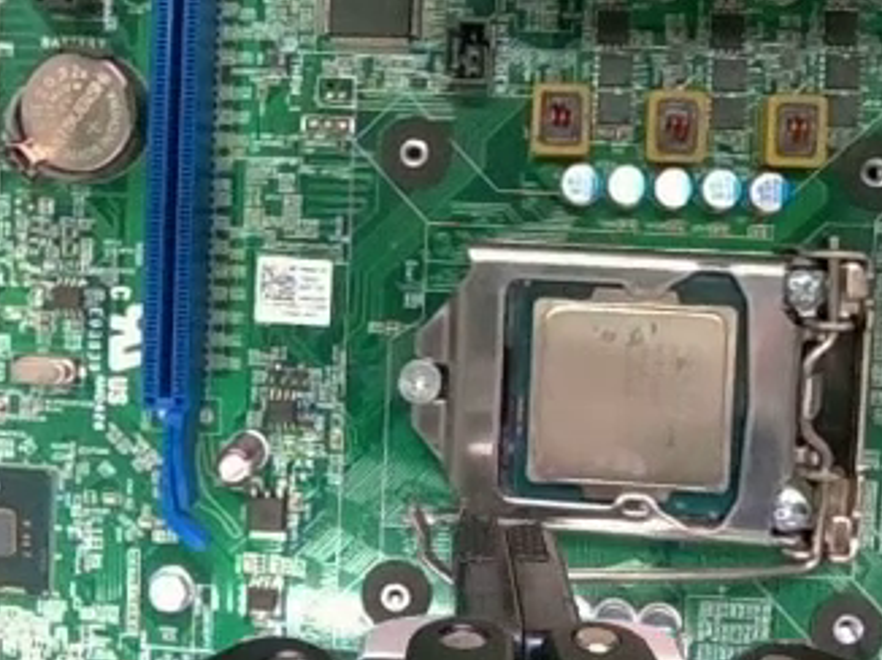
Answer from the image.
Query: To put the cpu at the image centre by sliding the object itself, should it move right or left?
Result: Left
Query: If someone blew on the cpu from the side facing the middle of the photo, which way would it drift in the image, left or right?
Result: Right
